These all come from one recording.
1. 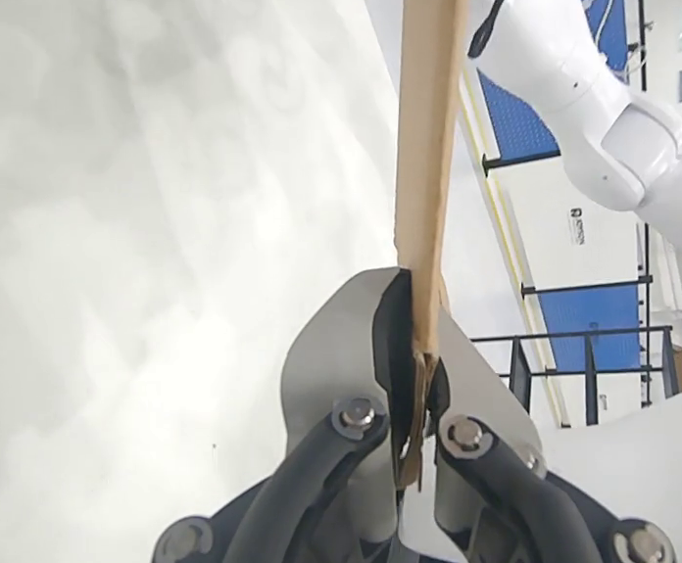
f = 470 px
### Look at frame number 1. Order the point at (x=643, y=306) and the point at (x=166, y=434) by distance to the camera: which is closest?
point at (x=166, y=434)

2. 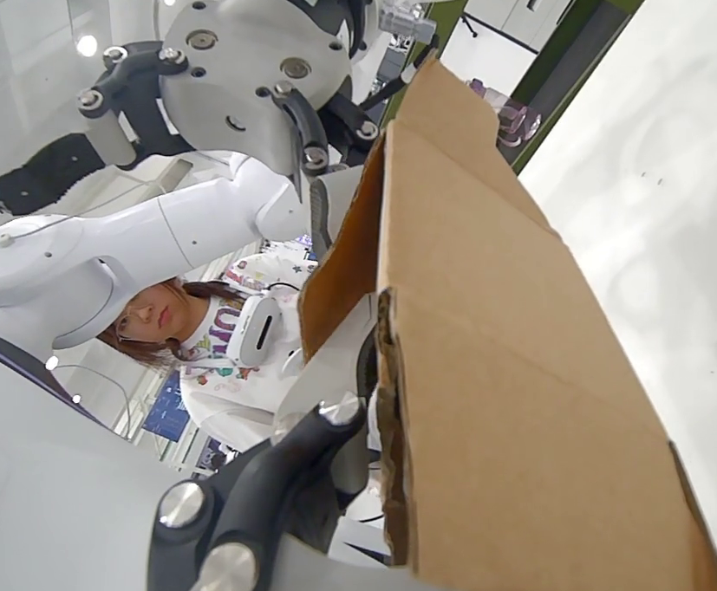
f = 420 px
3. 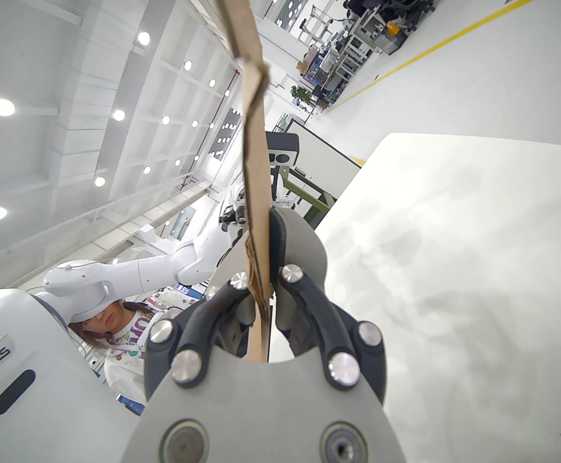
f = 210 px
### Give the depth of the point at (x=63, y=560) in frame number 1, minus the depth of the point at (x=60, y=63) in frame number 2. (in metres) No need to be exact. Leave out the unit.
-4.14

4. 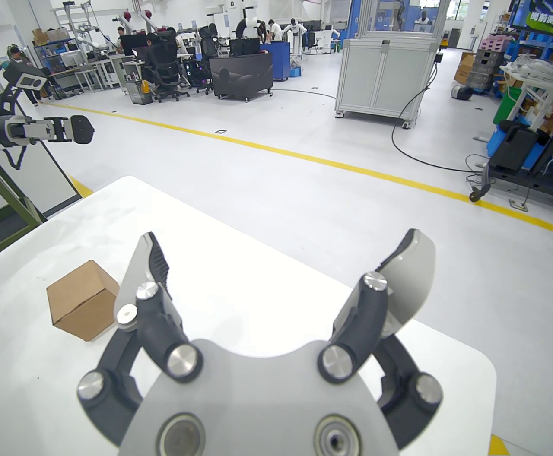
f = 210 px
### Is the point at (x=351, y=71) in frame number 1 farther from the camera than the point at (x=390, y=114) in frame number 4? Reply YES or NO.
NO

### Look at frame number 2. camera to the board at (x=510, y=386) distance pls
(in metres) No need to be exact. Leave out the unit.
0.07

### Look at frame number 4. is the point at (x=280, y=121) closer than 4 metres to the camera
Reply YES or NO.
YES

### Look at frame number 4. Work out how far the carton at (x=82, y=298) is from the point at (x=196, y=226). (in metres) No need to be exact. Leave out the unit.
0.26

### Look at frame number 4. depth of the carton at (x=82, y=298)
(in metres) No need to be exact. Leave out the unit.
0.30

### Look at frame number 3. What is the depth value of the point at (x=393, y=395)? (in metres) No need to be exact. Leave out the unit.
0.21

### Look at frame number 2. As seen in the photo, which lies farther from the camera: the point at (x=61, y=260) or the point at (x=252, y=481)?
point at (x=61, y=260)

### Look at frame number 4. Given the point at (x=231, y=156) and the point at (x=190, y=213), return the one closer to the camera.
point at (x=190, y=213)

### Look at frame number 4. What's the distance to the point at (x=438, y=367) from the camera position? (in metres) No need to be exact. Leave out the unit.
0.27

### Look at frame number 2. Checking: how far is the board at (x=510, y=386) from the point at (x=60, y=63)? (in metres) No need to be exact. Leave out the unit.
5.87

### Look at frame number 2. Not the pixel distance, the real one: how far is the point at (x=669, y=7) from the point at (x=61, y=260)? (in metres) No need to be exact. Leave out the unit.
0.61

